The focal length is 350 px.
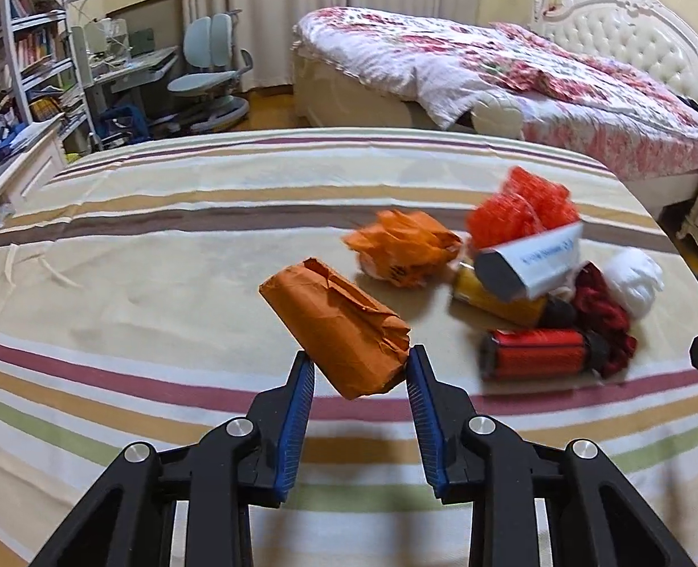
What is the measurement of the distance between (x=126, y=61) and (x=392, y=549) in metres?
2.59

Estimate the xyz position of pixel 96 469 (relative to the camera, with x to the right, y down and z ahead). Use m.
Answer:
(-0.122, 0.090, 0.117)

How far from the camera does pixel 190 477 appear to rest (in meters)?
0.06

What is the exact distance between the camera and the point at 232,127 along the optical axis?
2.02 metres

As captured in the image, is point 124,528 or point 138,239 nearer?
point 124,528

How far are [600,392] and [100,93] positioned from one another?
7.207ft

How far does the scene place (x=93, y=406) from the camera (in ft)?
0.46

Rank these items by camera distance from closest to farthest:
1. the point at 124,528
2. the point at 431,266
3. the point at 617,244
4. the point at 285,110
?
the point at 124,528 → the point at 431,266 → the point at 617,244 → the point at 285,110

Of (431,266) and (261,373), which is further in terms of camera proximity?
(431,266)

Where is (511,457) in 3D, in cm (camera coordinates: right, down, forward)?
(3.4, 3.8, 6.2)

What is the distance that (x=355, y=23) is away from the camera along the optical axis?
1370 mm

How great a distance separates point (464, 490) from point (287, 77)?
9.583 ft

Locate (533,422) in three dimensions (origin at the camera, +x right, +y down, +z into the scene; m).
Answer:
(0.086, 0.066, 0.138)

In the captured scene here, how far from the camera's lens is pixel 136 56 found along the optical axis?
1.73m

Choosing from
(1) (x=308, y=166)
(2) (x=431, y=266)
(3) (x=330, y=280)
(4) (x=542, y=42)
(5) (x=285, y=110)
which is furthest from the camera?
(5) (x=285, y=110)

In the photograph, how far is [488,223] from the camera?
0.19 metres

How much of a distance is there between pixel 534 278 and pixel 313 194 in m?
0.18

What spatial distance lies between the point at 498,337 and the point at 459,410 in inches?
2.92

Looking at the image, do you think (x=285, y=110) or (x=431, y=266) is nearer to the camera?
(x=431, y=266)

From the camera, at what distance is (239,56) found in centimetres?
202.7

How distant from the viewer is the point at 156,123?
2.06 metres

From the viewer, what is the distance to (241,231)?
9.40 inches

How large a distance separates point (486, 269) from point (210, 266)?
0.17 meters
